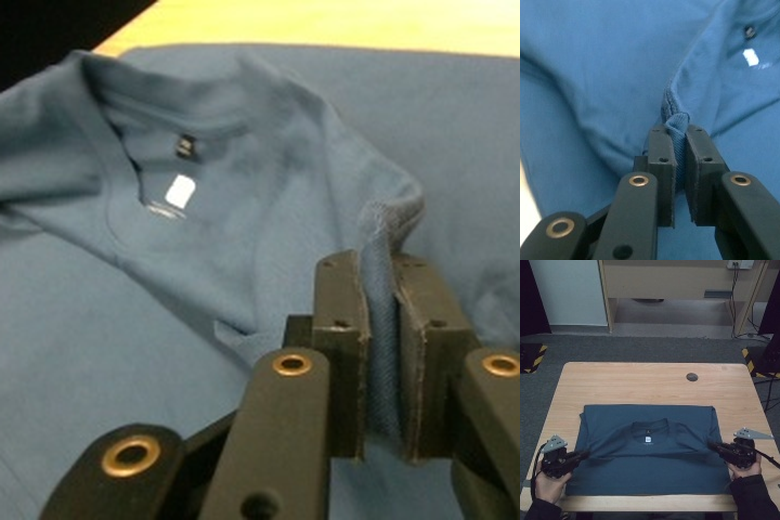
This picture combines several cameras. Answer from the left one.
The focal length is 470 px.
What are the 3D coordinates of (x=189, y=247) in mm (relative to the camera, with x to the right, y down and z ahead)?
(-35, -6, 249)

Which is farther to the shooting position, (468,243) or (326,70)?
(326,70)

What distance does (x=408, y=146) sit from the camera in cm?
22.9

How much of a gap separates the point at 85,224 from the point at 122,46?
33.3cm

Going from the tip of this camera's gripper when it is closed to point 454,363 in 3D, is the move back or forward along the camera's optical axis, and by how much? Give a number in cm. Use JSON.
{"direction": "back", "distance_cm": 3.7}

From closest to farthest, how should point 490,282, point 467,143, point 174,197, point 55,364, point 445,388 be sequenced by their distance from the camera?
point 445,388 < point 490,282 < point 467,143 < point 55,364 < point 174,197

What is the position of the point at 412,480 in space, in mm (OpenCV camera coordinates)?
(46, 66, 136)

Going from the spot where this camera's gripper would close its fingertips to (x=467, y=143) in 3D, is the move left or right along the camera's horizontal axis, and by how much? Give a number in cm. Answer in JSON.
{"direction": "right", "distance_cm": 7.3}

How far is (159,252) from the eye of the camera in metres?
0.258

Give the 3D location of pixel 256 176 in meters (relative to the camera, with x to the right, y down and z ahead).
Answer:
(-0.001, -0.043, 0.248)

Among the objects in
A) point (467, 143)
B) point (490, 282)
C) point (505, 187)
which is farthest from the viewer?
point (467, 143)

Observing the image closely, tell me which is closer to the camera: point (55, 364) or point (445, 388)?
point (445, 388)

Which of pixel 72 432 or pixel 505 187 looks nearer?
pixel 505 187

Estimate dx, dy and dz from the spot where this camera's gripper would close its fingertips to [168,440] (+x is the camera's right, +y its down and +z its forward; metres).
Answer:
(-0.037, 0.016, -0.049)

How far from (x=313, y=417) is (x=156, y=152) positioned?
0.260 meters

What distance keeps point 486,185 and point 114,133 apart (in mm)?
221

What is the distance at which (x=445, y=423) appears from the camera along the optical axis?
75 millimetres

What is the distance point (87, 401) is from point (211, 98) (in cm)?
16.6

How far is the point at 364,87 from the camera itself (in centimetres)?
27.4

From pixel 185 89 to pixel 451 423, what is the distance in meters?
0.245

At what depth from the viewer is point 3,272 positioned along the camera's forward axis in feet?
1.075

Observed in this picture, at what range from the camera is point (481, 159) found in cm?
20.3

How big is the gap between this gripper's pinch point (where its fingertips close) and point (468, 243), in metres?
0.094

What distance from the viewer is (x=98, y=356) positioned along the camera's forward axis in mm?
240

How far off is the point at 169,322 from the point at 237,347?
0.049 m

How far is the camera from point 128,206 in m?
0.294

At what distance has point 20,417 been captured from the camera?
0.235 metres
